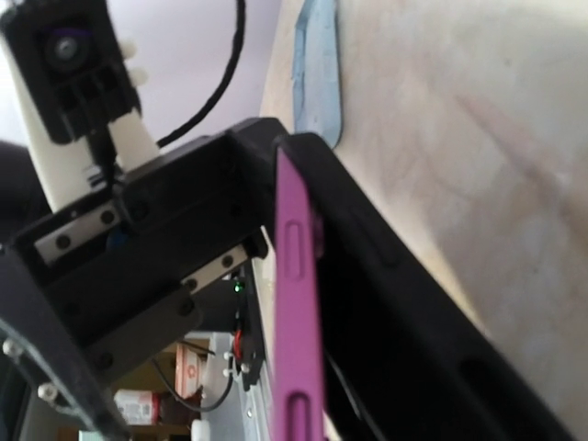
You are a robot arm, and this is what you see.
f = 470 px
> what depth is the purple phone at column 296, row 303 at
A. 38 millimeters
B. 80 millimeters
B.
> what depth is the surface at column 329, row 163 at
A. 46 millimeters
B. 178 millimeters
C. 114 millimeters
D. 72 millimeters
C.
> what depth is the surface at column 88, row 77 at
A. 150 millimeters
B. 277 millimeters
A.
